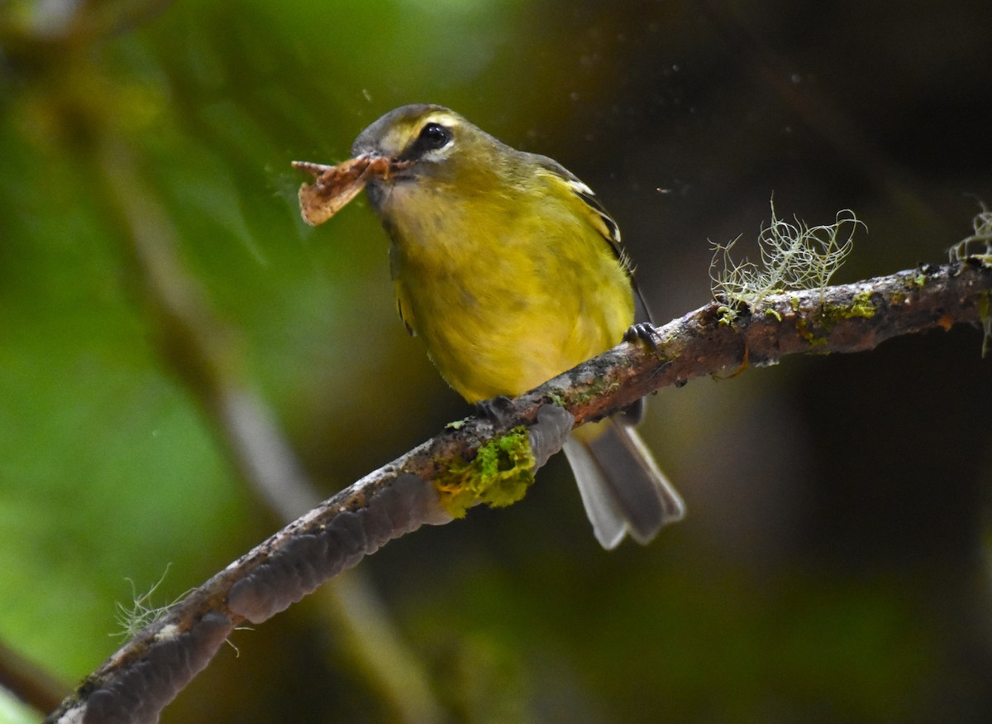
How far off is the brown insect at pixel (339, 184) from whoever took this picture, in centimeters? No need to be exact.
23 cm
